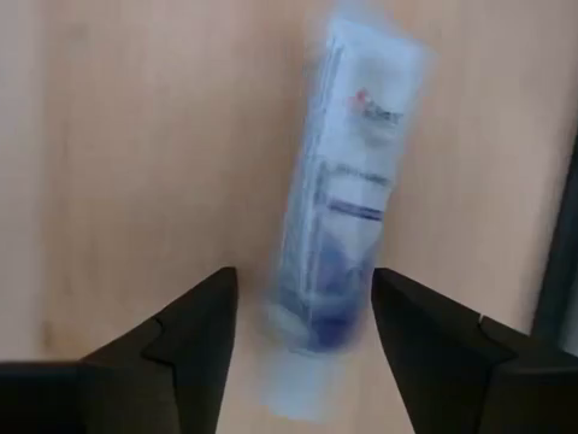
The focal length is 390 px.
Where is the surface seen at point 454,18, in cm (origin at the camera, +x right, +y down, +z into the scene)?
(4.9, -5.9, 11.7)

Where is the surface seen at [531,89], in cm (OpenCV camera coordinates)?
(7.7, -4.1, 12.7)

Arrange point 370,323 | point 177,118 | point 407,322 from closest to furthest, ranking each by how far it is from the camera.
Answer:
1. point 407,322
2. point 177,118
3. point 370,323

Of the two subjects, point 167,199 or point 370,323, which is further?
point 370,323

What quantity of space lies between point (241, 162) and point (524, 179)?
9.5 centimetres

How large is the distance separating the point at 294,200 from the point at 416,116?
0.047 m

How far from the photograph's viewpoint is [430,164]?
0.124 metres

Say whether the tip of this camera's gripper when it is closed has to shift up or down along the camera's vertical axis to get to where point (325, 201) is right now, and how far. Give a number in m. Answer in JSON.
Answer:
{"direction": "up", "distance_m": 0.024}

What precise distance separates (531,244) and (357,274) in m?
0.076

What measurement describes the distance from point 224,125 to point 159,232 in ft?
0.115

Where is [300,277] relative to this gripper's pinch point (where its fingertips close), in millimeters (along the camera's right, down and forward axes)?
(-2, -5, -10)

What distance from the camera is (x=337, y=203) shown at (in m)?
0.097

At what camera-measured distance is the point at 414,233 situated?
0.417 ft

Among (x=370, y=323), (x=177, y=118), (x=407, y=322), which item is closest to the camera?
(x=407, y=322)

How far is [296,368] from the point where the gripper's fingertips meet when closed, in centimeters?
3.2

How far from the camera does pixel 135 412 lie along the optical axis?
4.6 centimetres

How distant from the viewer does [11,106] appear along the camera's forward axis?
3.73 inches

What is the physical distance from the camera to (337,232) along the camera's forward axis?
0.098 metres

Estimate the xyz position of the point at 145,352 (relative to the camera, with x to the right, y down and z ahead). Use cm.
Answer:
(-2.3, 2.2, 6.1)

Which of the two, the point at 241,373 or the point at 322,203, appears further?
the point at 241,373

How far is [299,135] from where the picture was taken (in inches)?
4.44

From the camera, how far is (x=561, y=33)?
0.126 metres

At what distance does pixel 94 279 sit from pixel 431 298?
0.088 meters

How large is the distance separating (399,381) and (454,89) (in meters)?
0.086

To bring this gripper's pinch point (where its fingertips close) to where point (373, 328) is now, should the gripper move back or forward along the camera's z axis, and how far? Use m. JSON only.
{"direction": "forward", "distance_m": 0.020}

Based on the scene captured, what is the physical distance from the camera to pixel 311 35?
0.109 m

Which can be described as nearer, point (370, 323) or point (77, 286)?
point (77, 286)
